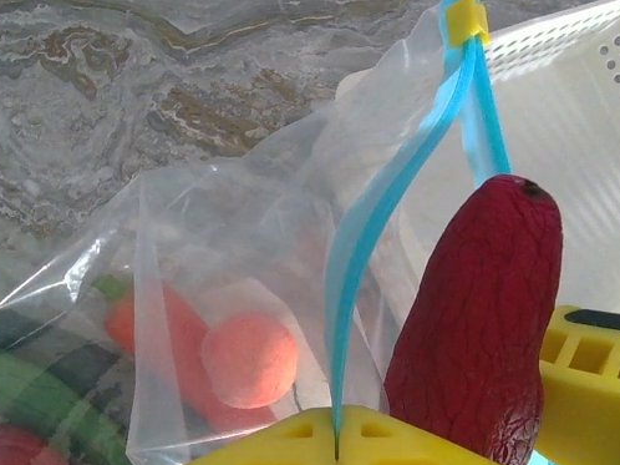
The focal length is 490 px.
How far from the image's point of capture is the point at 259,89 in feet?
1.15

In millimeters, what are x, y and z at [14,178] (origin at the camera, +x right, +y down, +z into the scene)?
(-170, -31, 285)

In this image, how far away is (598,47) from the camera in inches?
17.85

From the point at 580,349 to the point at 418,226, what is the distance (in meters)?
0.24

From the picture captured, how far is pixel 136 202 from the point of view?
30.3 cm

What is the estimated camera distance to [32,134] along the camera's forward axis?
0.29 m

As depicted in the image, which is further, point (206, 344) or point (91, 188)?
point (91, 188)

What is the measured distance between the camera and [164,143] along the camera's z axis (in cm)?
31.8

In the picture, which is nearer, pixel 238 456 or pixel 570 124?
pixel 238 456

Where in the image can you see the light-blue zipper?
(401, 188)

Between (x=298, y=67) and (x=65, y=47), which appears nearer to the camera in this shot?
(x=65, y=47)

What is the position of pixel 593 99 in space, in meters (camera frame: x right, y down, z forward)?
(0.270, -0.127, 0.459)

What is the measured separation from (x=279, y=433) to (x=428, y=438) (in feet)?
0.08

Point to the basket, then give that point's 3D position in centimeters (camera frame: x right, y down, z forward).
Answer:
(619, 114), at (29.6, -11.3, 45.8)

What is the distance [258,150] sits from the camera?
0.34 metres

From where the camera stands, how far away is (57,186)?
0.29m

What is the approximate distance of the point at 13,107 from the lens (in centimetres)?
29.4

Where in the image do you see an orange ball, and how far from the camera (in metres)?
(248, 359), 0.238 metres

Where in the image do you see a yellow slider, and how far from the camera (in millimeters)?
(466, 24), 123 millimeters

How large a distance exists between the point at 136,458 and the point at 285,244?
0.15 m

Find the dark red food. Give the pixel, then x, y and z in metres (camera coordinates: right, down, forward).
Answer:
(476, 312), at (0.034, 0.016, 0.097)

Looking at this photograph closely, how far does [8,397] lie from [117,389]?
0.162 feet
